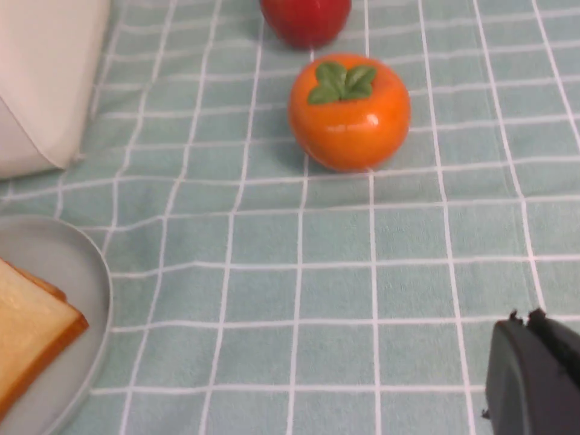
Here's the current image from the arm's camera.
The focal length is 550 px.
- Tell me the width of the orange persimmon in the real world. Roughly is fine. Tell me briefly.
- My estimate is 8 cm.
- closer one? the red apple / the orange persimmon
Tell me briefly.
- I'd say the orange persimmon.
